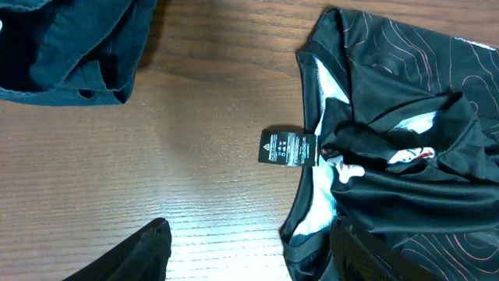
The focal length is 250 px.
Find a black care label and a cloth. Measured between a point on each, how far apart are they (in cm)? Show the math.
Black care label: at (288, 148), depth ≈ 23.5 cm
Cloth: at (73, 40), depth ≈ 15.4 cm
Offset across the image ≈ 15.9 cm
Depth offset = 23.5 - 15.4 = 8.1 cm
Distance = √(offset across the image² + depth offset²) = √(15.9² + 8.1²) = 17.8 cm
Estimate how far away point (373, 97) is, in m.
0.247
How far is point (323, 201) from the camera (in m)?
0.243
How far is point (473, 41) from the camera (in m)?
0.279
